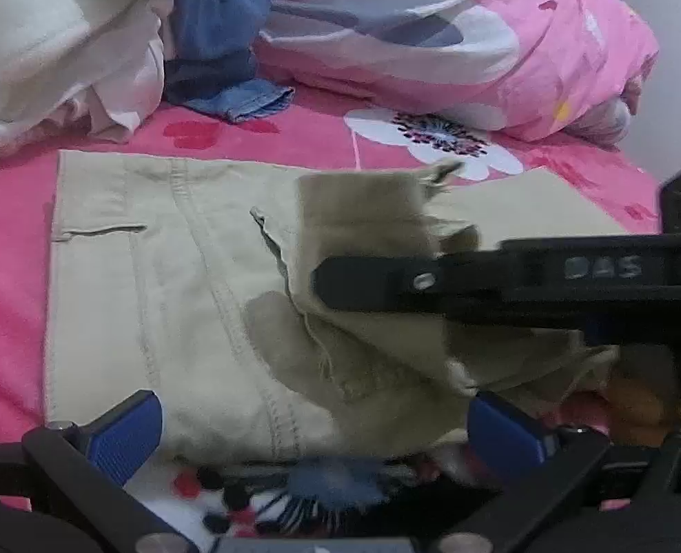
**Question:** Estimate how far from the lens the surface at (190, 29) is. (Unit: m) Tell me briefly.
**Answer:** From the viewpoint of this photo, the surface at (190, 29) is 0.421 m away.

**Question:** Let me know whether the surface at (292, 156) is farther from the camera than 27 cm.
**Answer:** Yep.

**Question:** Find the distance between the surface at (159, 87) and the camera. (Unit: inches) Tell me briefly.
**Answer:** The surface at (159, 87) appears at a camera distance of 15.9 in.

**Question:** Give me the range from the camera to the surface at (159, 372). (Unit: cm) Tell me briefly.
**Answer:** The camera sees the surface at (159, 372) at a depth of 18.4 cm.

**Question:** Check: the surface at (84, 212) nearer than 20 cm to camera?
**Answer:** Nope.

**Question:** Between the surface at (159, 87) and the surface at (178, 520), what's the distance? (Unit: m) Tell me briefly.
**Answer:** The surface at (178, 520) lies at a distance from the surface at (159, 87) of about 0.356 m.

